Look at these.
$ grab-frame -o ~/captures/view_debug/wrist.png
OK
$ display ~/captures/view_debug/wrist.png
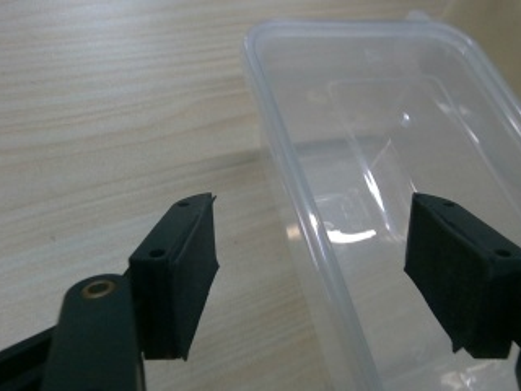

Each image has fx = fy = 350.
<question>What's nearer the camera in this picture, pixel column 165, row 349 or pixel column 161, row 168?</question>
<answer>Pixel column 165, row 349</answer>
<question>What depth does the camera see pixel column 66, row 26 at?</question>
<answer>About 21.1 centimeters</answer>
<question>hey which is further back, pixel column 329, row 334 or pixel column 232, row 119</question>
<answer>Pixel column 232, row 119</answer>
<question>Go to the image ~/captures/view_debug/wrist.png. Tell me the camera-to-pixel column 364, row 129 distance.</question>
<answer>About 21.5 centimeters</answer>
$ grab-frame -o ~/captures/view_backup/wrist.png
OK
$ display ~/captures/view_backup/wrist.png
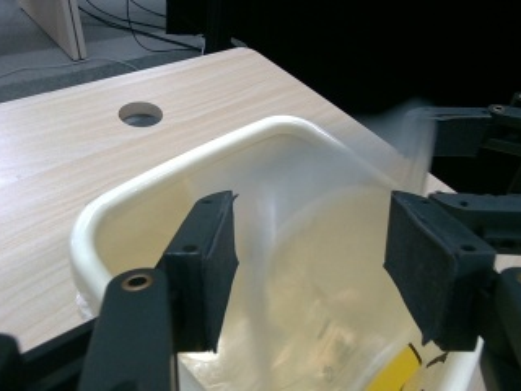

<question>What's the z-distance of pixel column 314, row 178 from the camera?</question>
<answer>About 23.5 centimeters</answer>
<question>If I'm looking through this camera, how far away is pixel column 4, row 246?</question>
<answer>About 29.7 centimeters</answer>
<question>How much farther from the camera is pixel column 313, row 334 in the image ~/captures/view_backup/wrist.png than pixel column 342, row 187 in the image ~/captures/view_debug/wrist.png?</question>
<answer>7.5 centimeters</answer>
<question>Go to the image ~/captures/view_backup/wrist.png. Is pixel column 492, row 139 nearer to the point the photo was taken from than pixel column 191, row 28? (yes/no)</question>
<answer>Yes</answer>
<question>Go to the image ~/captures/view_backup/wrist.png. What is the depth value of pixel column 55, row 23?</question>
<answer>About 156.4 centimeters</answer>
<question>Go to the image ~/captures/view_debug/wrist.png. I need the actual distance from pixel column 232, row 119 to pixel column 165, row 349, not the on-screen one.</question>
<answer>About 14.7 centimeters</answer>
